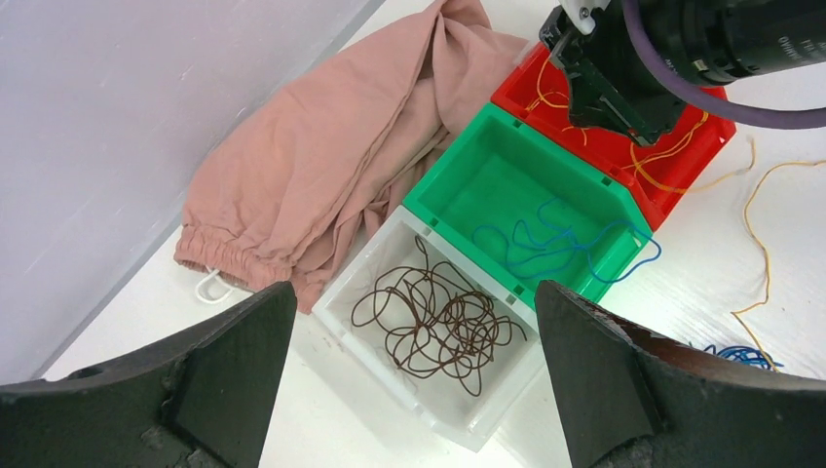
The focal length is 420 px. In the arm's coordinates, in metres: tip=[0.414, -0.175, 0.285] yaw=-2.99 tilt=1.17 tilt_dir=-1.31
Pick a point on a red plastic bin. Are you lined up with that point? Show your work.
Red plastic bin: at (675, 171)
Spot straight below the gripper: (484, 329)
Error right in the image ≈ 0.172 m
Error up in the image ≈ 0.126 m
Image right, in the arm's axes = (cos(yaw), sin(yaw)) = (cos(-2.99), sin(-2.99)) = (-0.989, -0.151)
Image up, in the arm's axes = (-sin(yaw), cos(yaw)) = (0.151, -0.989)
Move = error right · image right + error up · image up = 0.172 · (-0.989, -0.151) + 0.126 · (0.151, -0.989) = (-0.151, -0.151) m
Goal = tip + move = (0.414, -0.175) + (-0.151, -0.151) = (0.263, -0.326) m
Distance to move = √((-0.151)² + (-0.151)²) = 0.214 m
Lined up (within 0.02 m)? 0.214 ≥ 0.02, so no
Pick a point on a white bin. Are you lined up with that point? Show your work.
White bin: at (463, 416)
Spot straight below the gripper: (484, 329)
Error right in the image ≈ -0.021 m
Error up in the image ≈ -0.075 m
Image right, in the arm's axes = (cos(yaw), sin(yaw)) = (cos(-2.99), sin(-2.99)) = (-0.989, -0.151)
Image up, in the arm's axes = (-sin(yaw), cos(yaw)) = (0.151, -0.989)
Move = error right · image right + error up · image up = -0.021 · (-0.989, -0.151) + (-0.075) · (0.151, -0.989) = (0.009, 0.077) m
Goal = tip + move = (0.414, -0.175) + (0.009, 0.077) = (0.423, -0.098) m
Distance to move = √(0.009² + 0.077²) = 0.078 m
Lined up (within 0.02 m)? 0.078 ≥ 0.02, so no
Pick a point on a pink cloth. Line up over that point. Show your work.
Pink cloth: at (317, 166)
Spot straight below the gripper: (484, 329)
Error right in the image ≈ -0.149 m
Error up in the image ≈ 0.155 m
Image right, in the arm's axes = (cos(yaw), sin(yaw)) = (cos(-2.99), sin(-2.99)) = (-0.989, -0.151)
Image up, in the arm's axes = (-sin(yaw), cos(yaw)) = (0.151, -0.989)
Move = error right · image right + error up · image up = -0.149 · (-0.989, -0.151) + 0.155 · (0.151, -0.989) = (0.171, -0.131) m
Goal = tip + move = (0.414, -0.175) + (0.171, -0.131) = (0.585, -0.306) m
Distance to move = √(0.171² + (-0.131)²) = 0.215 m
Lined up already (within 0.02 m)? 0.215 ≥ 0.02, so no
